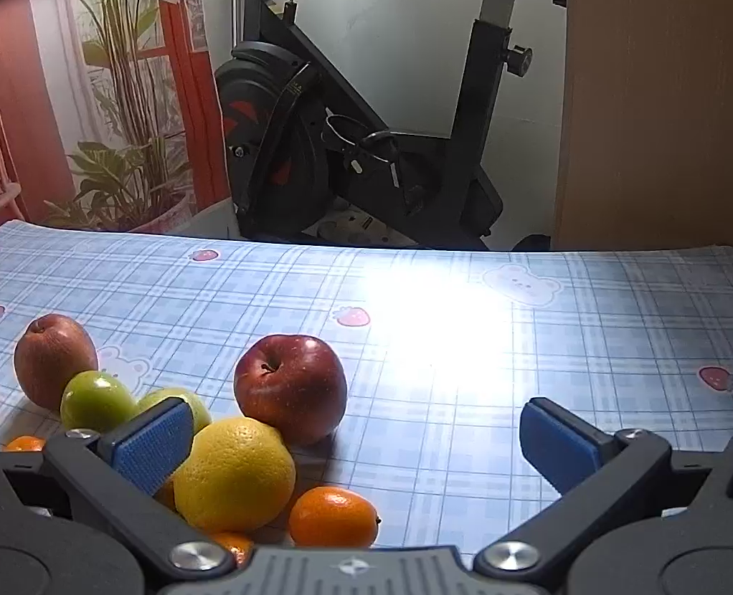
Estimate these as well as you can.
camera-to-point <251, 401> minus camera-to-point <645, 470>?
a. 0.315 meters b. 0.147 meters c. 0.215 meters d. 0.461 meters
c. 0.215 meters
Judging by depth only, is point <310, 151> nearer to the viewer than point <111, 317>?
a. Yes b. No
b. No
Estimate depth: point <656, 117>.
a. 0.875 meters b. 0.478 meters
b. 0.478 meters
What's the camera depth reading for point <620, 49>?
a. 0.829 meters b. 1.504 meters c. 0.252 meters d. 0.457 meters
d. 0.457 meters
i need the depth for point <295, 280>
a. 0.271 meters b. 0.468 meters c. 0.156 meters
b. 0.468 meters
